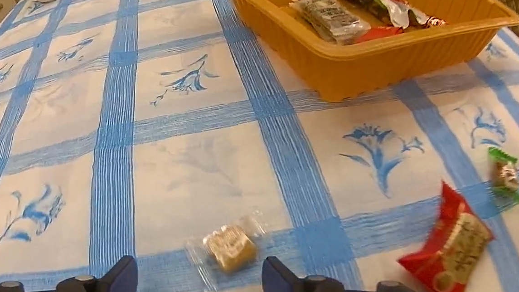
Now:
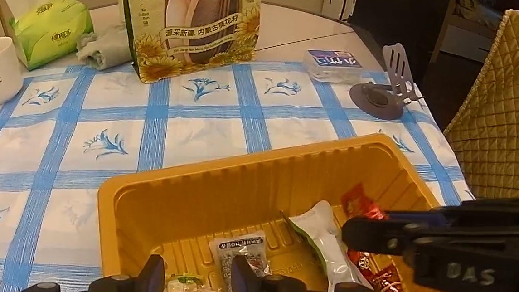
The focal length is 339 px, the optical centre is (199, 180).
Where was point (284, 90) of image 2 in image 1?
out of view
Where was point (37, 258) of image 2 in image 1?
[141, 46]
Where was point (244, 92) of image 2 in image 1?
out of view
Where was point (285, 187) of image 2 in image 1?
out of view
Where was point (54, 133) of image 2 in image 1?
out of view
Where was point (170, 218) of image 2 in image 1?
out of view
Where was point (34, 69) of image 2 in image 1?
out of view
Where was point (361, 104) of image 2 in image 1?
out of view
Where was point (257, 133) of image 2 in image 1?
out of view
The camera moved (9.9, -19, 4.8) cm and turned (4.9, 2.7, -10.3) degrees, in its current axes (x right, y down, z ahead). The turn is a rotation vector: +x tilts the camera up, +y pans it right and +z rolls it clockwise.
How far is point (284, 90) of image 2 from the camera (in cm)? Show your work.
Same point in image 1: out of view, so can't triangulate
Estimated depth ≈ 45.2 cm
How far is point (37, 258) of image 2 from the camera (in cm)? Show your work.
Same point in image 1: (141, 46)
Lens distortion: too large to triangulate
Estimated depth ≈ 28.3 cm
